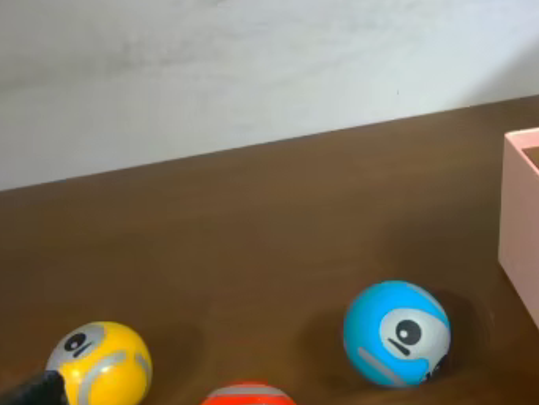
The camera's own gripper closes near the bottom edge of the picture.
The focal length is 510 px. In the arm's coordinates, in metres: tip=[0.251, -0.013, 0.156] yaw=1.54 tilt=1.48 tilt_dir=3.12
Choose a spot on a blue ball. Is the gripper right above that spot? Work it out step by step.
Blue ball: pixel (396, 331)
Going straight down, the gripper lands: below the picture
Error right in the picture ≈ 0.024 m
Error up in the picture ≈ 0.130 m
Picture right, in the arm's axes = (cos(yaw), sin(yaw)) = (cos(1.54), sin(1.54)) = (0.031, 1.000)
Picture up, in the arm's axes = (-sin(yaw), cos(yaw)) = (-1.000, 0.031)
Move = error right × picture right + error up × picture up = 0.024 × (0.031, 1.000) + 0.130 × (-1.000, 0.031) = (-0.129, 0.028) m
New position = tip + move = (0.251, -0.013) + (-0.129, 0.028) = (0.122, 0.015) m
Length of the move = √((-0.129)² + 0.028²) = 0.132 m
Lined up (within 0.02 m)? 0.132 ≥ 0.02, so no
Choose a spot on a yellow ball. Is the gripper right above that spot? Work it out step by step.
Yellow ball: pixel (101, 369)
Going straight down, the gripper lands: below the picture
Error right in the picture ≈ -0.135 m
Error up in the picture ≈ 0.127 m
Picture right, in the arm's axes = (cos(yaw), sin(yaw)) = (cos(1.54), sin(1.54)) = (0.031, 1.000)
Picture up, in the arm's axes = (-sin(yaw), cos(yaw)) = (-1.000, 0.031)
Move = error right × picture right + error up × picture up = -0.135 × (0.031, 1.000) + 0.127 × (-1.000, 0.031) = (-0.131, -0.131) m
New position = tip + move = (0.251, -0.013) + (-0.131, -0.131) = (0.120, -0.144) m
Length of the move = √((-0.131)² + (-0.131)²) = 0.185 m
Lined up (within 0.02 m)? 0.185 ≥ 0.02, so no
